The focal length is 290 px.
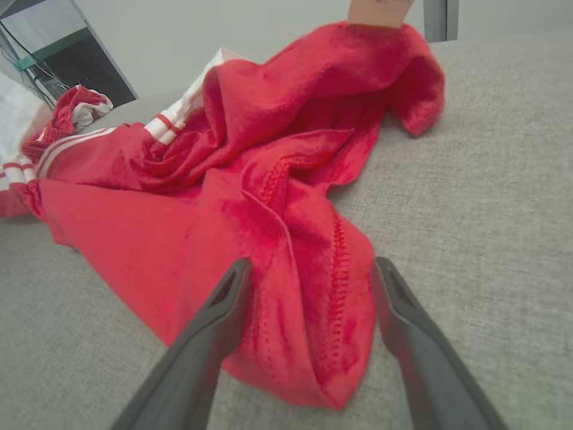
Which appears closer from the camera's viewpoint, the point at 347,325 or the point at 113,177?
the point at 347,325

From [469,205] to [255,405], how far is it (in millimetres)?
114

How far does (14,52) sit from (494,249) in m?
2.031

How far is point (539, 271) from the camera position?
91 millimetres

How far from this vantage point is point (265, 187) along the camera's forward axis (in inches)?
4.84

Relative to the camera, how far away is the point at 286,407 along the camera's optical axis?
91mm

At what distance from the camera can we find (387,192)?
14.2 centimetres

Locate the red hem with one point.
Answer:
(312, 334)

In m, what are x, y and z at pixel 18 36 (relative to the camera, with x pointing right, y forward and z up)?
(-1.276, 1.477, 0.851)

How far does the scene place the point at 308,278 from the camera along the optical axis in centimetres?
10.4

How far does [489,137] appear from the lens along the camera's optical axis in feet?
0.483

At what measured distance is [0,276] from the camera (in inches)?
9.17

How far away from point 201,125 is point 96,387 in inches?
5.65

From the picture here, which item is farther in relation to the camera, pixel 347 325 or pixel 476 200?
pixel 476 200

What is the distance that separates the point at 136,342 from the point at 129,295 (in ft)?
0.075

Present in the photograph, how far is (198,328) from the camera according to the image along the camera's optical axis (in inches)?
2.95

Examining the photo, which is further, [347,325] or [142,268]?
[142,268]

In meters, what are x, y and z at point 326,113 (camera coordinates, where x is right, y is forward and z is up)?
(0.022, 0.164, 0.055)
